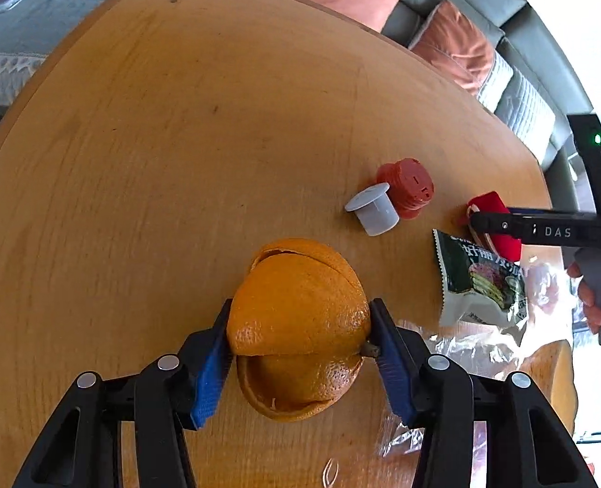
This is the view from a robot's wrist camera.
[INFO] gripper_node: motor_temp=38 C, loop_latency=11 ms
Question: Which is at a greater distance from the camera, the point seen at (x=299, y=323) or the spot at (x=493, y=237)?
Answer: The spot at (x=493, y=237)

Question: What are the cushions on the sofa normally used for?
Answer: They are used to make sitting or leaning on the sofa more comfortable.

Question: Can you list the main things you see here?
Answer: Orange object, gripper fingers, small cups, snack packet, clear plastic, wooden table, sofa, cushions

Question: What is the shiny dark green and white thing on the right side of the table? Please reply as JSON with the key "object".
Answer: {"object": "small packet"}

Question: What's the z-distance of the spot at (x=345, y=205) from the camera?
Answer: 0.191 m

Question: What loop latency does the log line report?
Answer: 11 ms

